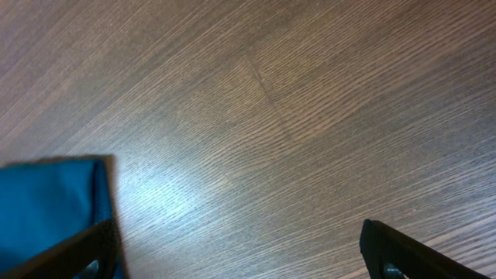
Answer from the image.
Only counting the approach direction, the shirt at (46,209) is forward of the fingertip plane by 18.2 cm.
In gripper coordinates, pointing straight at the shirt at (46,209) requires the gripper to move down.
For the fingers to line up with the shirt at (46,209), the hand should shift 26.0 cm to the left.
